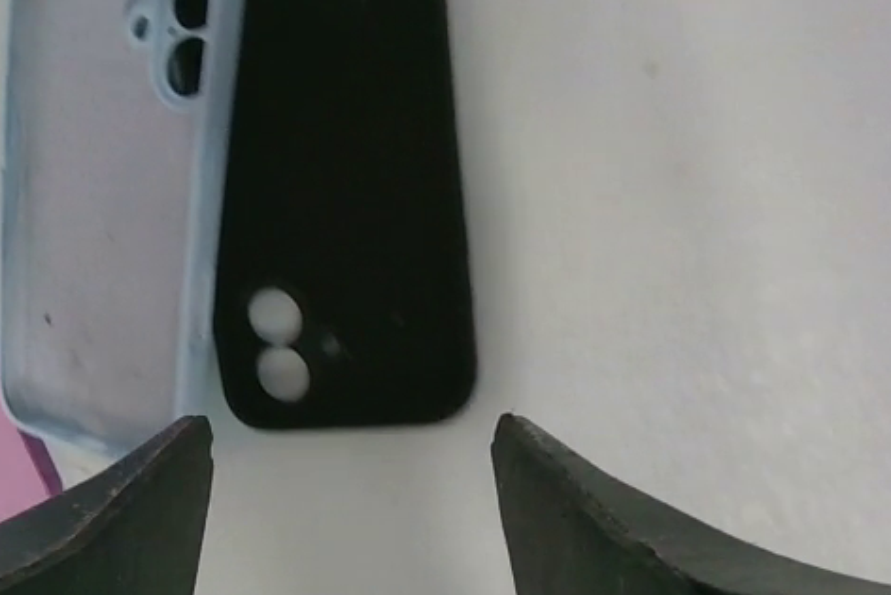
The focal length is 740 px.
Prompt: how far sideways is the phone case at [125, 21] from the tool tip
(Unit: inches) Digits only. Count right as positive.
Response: -2.7

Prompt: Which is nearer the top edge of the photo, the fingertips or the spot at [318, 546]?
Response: the fingertips

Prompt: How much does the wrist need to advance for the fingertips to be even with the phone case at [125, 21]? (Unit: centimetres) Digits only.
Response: 13.1

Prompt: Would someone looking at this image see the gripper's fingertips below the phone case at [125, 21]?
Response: yes

